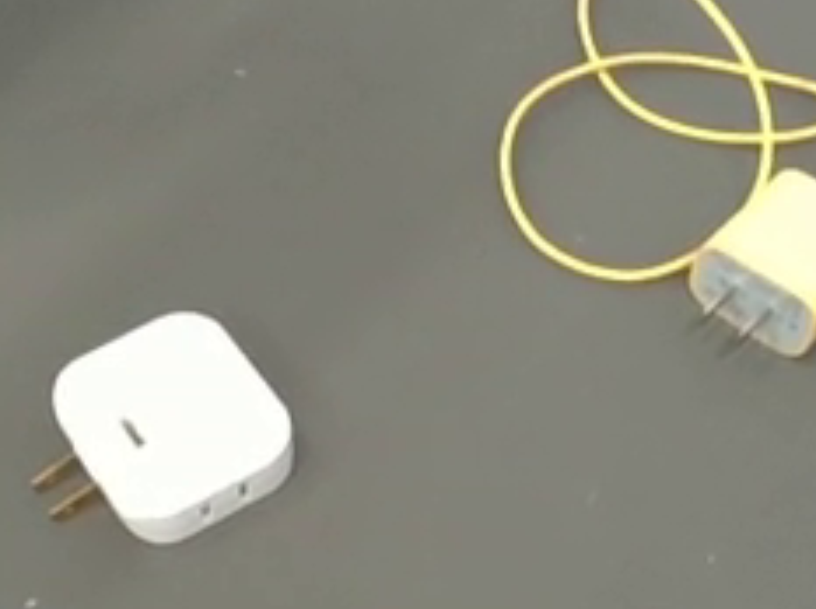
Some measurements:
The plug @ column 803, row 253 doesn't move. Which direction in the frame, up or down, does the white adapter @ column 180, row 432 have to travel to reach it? up
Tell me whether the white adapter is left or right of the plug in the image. left
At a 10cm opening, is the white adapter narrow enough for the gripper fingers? yes
